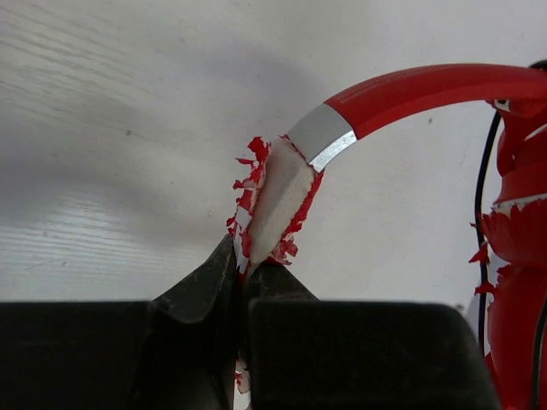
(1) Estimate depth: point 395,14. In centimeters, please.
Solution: approximately 26.4 cm
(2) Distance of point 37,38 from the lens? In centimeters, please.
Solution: approximately 13.6 cm
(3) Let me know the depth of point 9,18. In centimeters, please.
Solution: approximately 12.9 cm
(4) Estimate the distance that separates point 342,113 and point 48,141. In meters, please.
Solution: approximately 0.129 m
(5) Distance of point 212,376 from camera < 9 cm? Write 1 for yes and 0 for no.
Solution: 1
